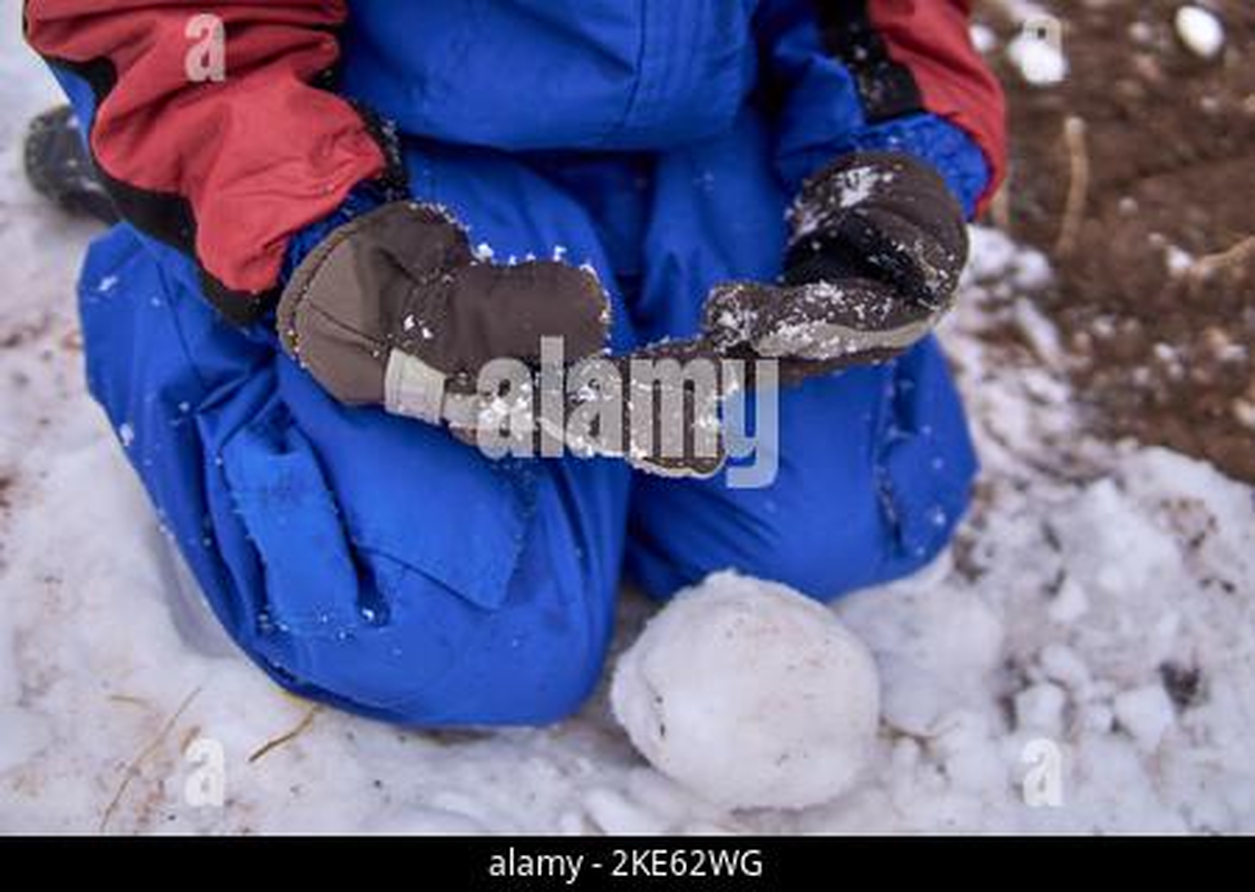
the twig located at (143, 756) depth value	84.5 cm
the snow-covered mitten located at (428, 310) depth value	77.2 cm
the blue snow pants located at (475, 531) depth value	82.9 cm
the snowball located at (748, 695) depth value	82.1 cm
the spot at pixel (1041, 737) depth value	88.9 cm
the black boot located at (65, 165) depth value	96.6 cm
